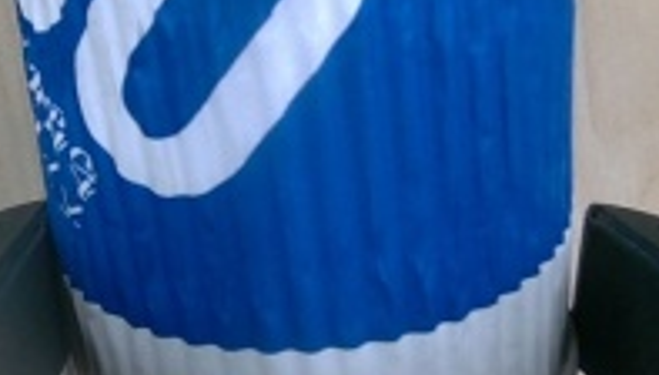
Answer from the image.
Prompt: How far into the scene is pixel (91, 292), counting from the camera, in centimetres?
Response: Roughly 6.8 centimetres from the viewpoint.

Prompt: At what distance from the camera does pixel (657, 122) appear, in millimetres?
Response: Somewhere near 203 millimetres.

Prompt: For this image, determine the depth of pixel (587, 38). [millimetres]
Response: About 201 millimetres.

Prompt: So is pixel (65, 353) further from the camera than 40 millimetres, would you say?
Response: Yes

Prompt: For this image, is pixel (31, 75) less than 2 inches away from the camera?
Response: No

